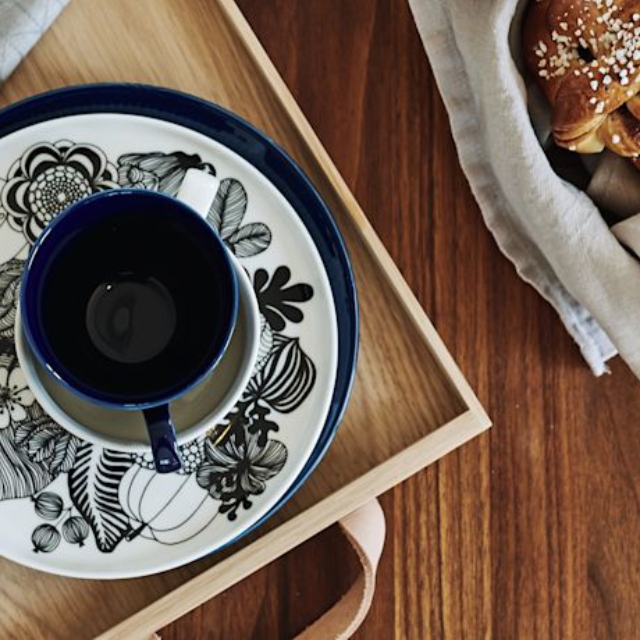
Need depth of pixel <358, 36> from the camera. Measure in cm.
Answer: 89.2cm.
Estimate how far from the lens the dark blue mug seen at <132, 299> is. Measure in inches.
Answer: 29.9in.
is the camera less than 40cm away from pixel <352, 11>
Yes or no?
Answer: No.
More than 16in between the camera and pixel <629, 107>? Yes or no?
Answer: Yes.
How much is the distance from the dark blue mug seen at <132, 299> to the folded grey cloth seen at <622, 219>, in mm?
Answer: 235mm.
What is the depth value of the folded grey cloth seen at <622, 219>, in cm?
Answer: 86.1cm.
